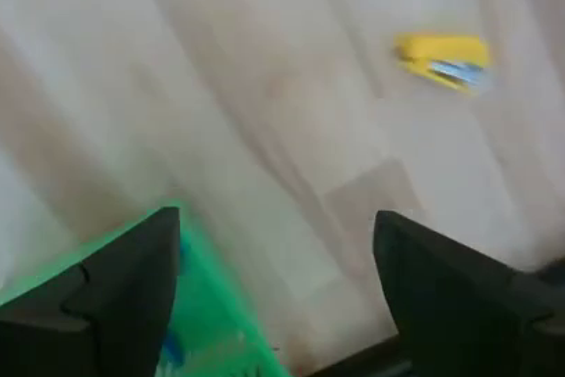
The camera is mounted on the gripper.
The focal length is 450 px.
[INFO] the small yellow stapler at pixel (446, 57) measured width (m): 0.022
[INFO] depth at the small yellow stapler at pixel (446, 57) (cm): 20.3
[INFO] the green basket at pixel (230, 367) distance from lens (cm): 23.7
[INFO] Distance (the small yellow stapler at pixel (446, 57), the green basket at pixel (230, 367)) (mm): 189
